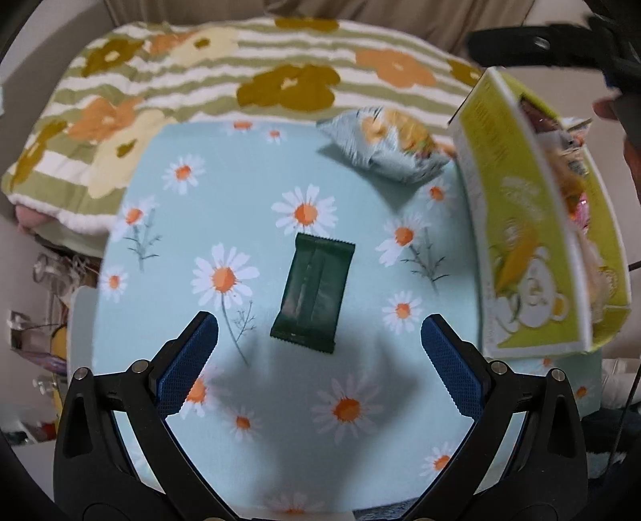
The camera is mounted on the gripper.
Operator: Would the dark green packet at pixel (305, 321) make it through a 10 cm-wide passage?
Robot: yes
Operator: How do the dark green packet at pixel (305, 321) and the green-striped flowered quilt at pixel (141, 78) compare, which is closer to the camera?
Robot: the dark green packet
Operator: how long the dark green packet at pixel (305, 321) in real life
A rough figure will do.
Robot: 10 cm
